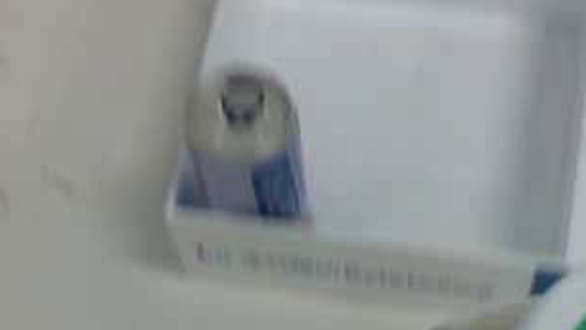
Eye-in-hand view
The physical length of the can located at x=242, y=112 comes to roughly 7 centimetres.
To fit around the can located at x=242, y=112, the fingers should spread 5 centimetres.
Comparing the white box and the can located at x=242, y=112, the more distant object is the white box.
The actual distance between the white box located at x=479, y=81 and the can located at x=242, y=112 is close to 20 centimetres.
